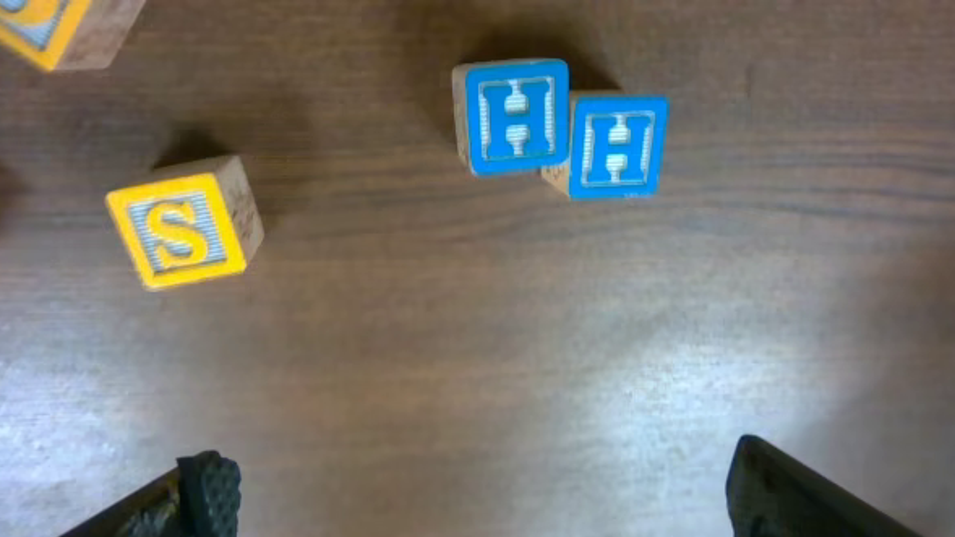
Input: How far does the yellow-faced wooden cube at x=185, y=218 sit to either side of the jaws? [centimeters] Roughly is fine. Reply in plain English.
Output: The off-center distance of the yellow-faced wooden cube at x=185, y=218 from the gripper centerline is 8 centimetres left.
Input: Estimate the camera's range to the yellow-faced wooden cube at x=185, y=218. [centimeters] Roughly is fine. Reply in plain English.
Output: The camera sees the yellow-faced wooden cube at x=185, y=218 at a depth of 15 centimetres.
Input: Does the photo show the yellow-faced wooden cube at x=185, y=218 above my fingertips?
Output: Yes.
